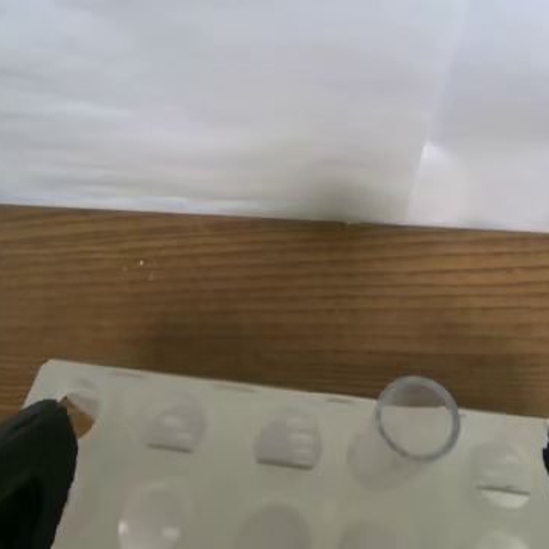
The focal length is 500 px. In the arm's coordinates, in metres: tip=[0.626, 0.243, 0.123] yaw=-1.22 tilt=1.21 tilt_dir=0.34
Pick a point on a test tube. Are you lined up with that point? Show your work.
Test tube: at (410, 432)
Going straight down, the gripper lands at: (317, 480)
Error right in the image ≈ 0.025 m
Error up in the image ≈ 0.014 m
Image right, in the arm's axes = (cos(yaw), sin(yaw)) = (cos(-1.22), sin(-1.22)) = (0.344, -0.939)
Image up, in the arm's axes = (-sin(yaw), cos(yaw)) = (0.939, 0.344)
Move = error right * image right + error up * image up = 0.025 * (0.344, -0.939) + 0.014 * (0.939, 0.344) = (0.022, -0.019) m
Goal = tip + move = (0.626, 0.243) + (0.022, -0.019) = (0.648, 0.224) m
Length of the move = sqrt(0.022^2 + (-0.019)^2) = 0.029 m
Lined up (within 0.02 m)? 0.029 >= 0.02, so no
